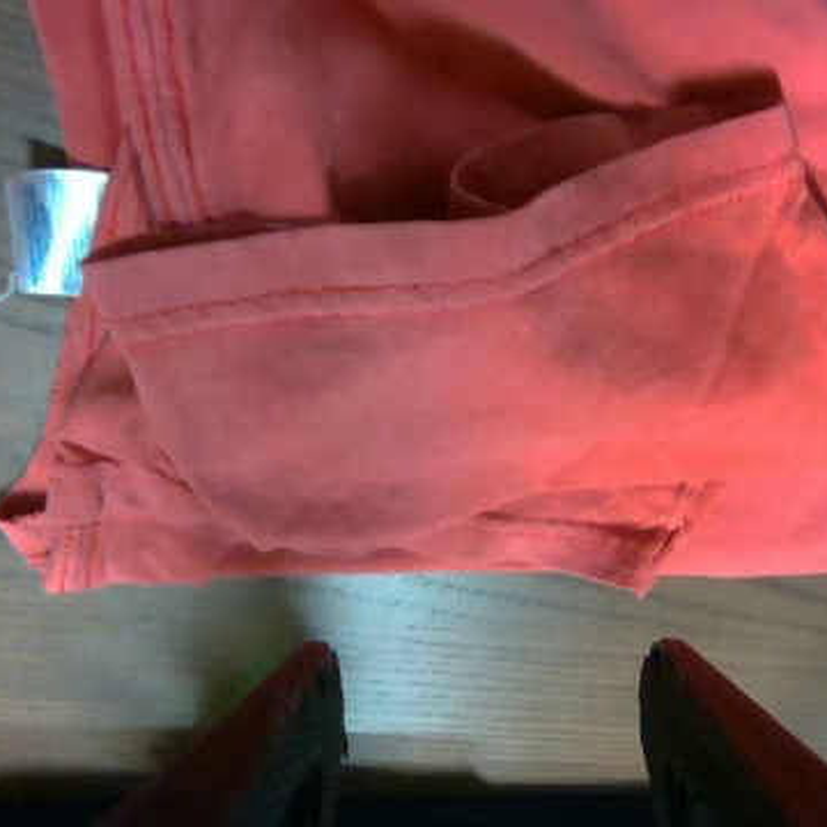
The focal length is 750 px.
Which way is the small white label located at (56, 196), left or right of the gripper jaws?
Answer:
left
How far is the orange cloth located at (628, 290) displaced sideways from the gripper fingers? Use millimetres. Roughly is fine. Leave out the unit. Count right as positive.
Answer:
34
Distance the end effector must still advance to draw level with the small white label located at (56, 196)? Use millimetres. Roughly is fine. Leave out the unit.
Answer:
108
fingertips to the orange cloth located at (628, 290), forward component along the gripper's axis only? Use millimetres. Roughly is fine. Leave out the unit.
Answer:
109
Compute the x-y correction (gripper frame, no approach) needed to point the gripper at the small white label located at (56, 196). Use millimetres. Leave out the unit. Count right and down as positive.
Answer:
(-102, -42)
